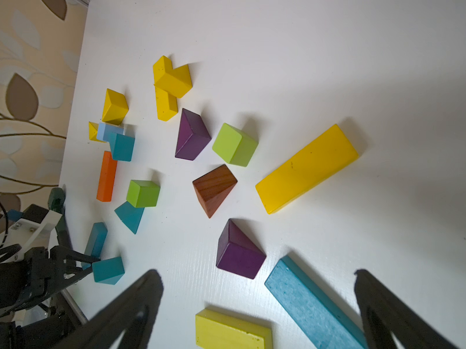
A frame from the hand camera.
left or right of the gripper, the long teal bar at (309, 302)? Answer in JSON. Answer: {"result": "right"}
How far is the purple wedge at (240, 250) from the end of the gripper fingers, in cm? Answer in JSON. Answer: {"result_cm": 9.3}
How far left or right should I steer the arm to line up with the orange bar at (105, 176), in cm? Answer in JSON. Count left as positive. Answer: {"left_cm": 27.9}
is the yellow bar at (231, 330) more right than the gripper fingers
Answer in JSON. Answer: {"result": false}
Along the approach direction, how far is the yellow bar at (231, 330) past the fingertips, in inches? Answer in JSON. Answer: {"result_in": 1.7}
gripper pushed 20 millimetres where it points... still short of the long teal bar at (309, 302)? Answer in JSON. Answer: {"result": true}
